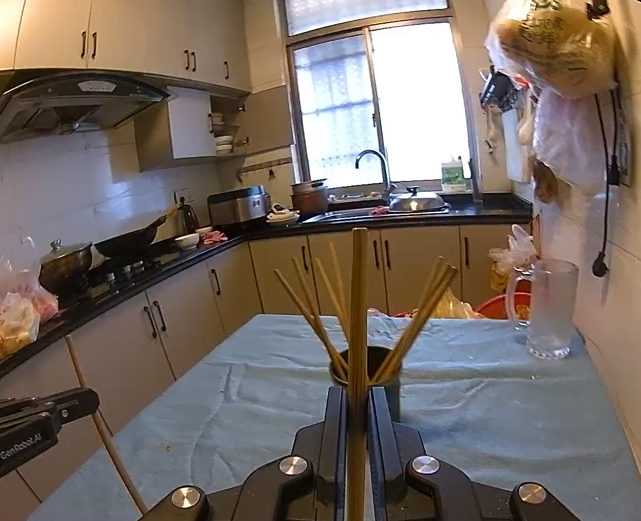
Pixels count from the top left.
point (423, 322) depth value (meters):
0.34
additional distance point (395, 288) beyond point (100, 276) (meters):
0.32
point-to-point distance point (277, 220)–point (100, 276) (meters):
0.97
